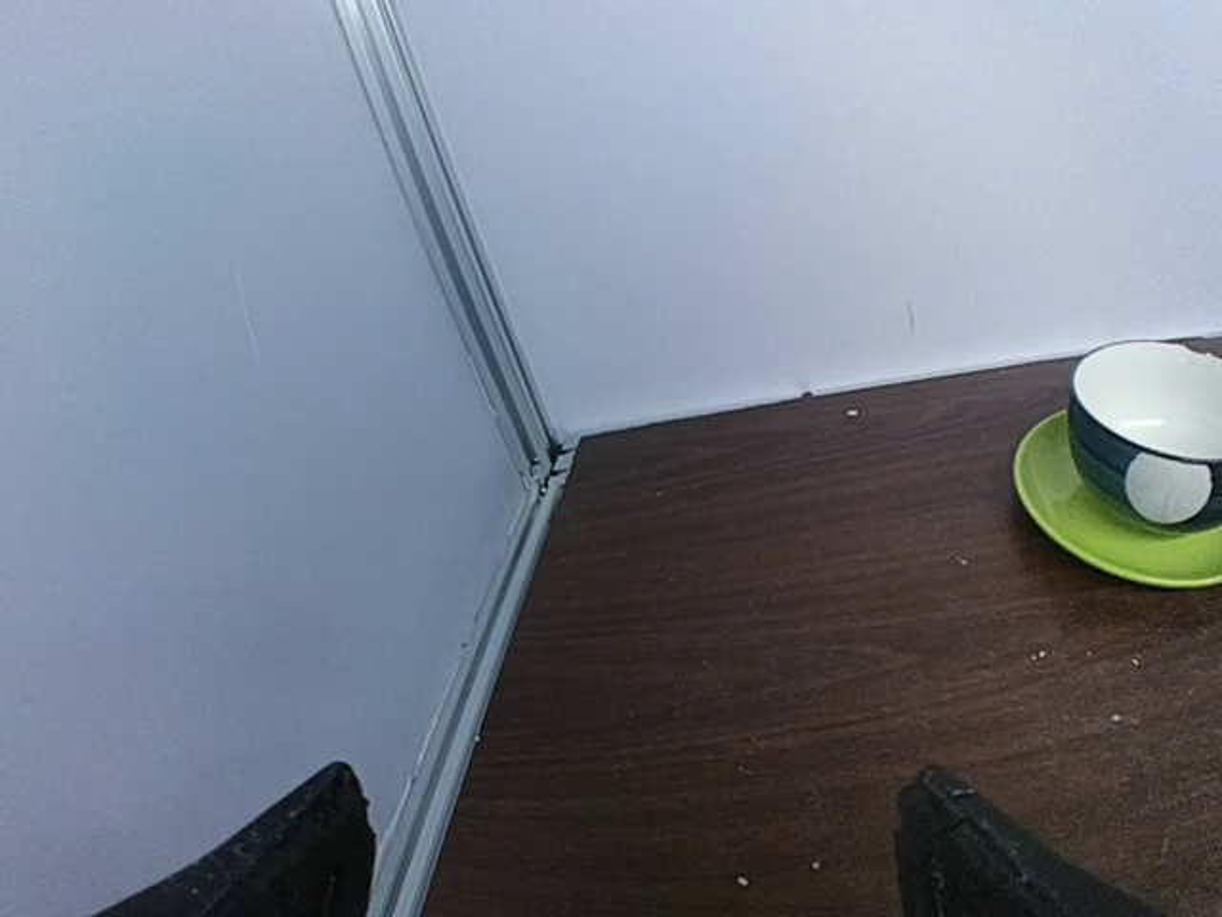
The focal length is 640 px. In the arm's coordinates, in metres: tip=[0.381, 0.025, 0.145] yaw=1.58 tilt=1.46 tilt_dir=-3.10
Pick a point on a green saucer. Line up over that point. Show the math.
Green saucer: at (1173, 562)
Spot straight below the gripper: below the image
Error right in the image ≈ 0.227 m
Error up in the image ≈ 0.122 m
Image right, in the arm's axes = (cos(yaw), sin(yaw)) = (cos(1.58), sin(1.58)) = (-0.009, 1.000)
Image up, in the arm's axes = (-sin(yaw), cos(yaw)) = (-1.000, -0.009)
Move = error right * image right + error up * image up = 0.227 * (-0.009, 1.000) + 0.122 * (-1.000, -0.009) = (-0.124, 0.226) m
New position = tip + move = (0.381, 0.025) + (-0.124, 0.226) = (0.257, 0.251) m
Length of the move = sqrt((-0.124)^2 + 0.226^2) = 0.258 m
Lined up before moving (within 0.02 m)? 0.258 >= 0.02, so no
